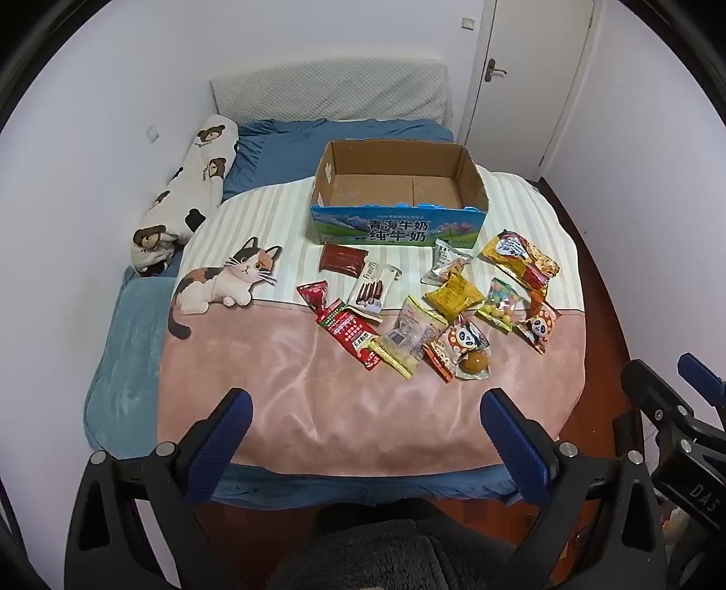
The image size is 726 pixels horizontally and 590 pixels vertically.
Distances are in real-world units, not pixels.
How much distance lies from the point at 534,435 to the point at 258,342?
0.354 metres

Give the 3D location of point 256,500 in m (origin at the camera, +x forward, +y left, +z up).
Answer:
(0.438, 0.216, -0.386)

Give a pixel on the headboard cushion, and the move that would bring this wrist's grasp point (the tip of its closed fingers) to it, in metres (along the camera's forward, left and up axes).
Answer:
(331, 91), offset (0.935, 0.155, 1.099)

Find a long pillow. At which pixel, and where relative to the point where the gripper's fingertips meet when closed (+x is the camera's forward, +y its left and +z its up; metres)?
(186, 200), offset (0.616, 0.588, 0.395)

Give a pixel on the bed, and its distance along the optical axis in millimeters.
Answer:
(132,327), 551 millimeters

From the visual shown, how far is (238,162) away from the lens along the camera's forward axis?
3.201ft

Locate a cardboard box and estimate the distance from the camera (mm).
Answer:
(398,193), 497 mm

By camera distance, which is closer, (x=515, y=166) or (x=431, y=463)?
(x=431, y=463)

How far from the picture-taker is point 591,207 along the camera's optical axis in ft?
3.948

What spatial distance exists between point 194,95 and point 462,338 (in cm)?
139.0

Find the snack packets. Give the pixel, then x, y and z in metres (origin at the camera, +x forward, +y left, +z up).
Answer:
(431, 309), at (0.396, -0.098, -0.001)

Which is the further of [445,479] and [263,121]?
[263,121]

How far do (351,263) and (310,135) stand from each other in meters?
1.004

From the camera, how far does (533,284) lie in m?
0.372

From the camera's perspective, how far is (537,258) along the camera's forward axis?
385 mm

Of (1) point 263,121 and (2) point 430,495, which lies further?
(1) point 263,121

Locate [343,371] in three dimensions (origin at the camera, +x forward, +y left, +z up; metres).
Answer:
(0.365, 0.027, -0.082)

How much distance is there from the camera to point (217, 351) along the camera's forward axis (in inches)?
14.12

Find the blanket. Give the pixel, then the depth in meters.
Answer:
(282, 363), 0.361 meters

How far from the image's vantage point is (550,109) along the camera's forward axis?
3.587ft

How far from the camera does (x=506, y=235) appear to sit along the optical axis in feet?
1.375

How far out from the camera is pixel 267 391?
1.125ft

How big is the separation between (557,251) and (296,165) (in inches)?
37.40
